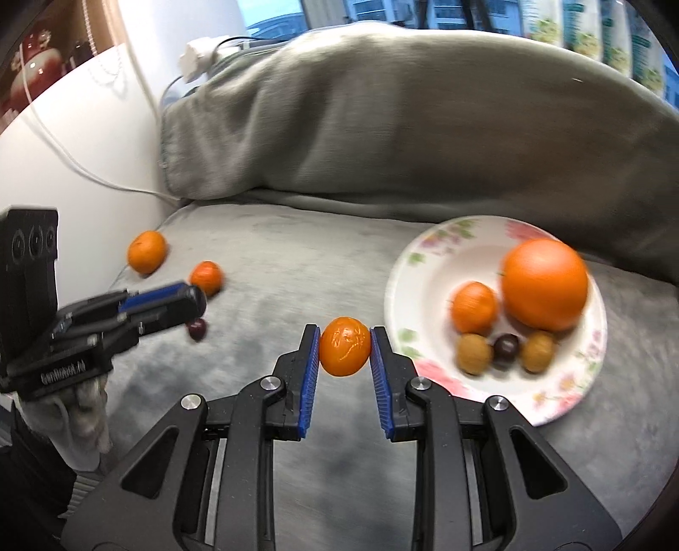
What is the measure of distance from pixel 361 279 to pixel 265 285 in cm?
9.9

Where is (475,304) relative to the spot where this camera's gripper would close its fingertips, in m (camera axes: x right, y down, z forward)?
(0.089, -0.012, 0.028)

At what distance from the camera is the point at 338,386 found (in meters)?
0.175

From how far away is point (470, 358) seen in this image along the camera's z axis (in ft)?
0.479

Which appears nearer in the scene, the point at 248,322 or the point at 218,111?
the point at 248,322

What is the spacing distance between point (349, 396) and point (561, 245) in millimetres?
184

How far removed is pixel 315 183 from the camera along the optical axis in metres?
0.301

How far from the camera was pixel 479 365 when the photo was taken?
0.468ft

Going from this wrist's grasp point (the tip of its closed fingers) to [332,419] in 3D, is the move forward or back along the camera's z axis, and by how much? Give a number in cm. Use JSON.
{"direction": "forward", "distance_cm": 3.0}

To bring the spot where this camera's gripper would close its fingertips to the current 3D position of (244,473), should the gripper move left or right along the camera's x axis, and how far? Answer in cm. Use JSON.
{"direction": "left", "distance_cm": 2.3}

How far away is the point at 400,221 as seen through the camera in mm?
275

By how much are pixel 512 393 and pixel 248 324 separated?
0.222m

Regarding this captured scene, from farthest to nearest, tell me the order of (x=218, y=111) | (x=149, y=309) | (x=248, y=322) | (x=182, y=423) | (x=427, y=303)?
(x=218, y=111), (x=248, y=322), (x=427, y=303), (x=149, y=309), (x=182, y=423)

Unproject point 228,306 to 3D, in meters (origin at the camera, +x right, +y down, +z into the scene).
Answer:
(-0.116, 0.040, 0.249)

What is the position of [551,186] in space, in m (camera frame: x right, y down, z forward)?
(0.190, -0.074, 0.171)

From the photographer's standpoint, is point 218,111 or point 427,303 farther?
point 218,111

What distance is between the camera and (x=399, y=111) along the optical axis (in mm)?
185

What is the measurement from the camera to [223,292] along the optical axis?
0.264 m

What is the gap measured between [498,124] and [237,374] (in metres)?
0.299

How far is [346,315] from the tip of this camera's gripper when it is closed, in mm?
85

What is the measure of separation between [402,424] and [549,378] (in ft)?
0.455

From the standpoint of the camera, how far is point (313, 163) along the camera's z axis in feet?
0.901

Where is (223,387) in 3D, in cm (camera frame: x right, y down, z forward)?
(-10.0, 10.2, 18.9)

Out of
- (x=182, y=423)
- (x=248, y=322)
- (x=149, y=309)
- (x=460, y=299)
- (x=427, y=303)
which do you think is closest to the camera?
(x=182, y=423)

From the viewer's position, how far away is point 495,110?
15.0cm

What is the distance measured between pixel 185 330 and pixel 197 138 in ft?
0.937

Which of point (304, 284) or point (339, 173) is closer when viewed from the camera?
point (304, 284)
